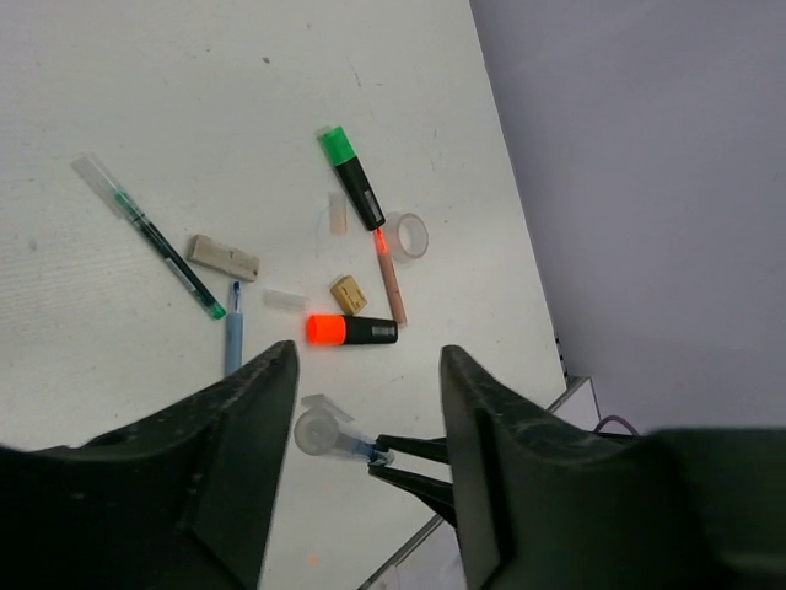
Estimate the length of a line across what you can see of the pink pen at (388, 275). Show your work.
Real size ~ 10.2 cm
Endpoints: (378, 230), (401, 326)
Apparent size = sqrt((401 - 378)**2 + (326 - 230)**2) = 99 px
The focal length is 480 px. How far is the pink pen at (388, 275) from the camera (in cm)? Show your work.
Distance from the camera = focal length * real size / apparent size = 480 * 10.2 / 99 = 49.5 cm
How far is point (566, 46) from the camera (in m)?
0.671
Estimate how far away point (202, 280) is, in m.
0.367
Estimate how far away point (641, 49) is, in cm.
61.6
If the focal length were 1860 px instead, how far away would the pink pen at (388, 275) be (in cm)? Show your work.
Distance from the camera = focal length * real size / apparent size = 1860 * 10.2 / 99 = 191.6 cm
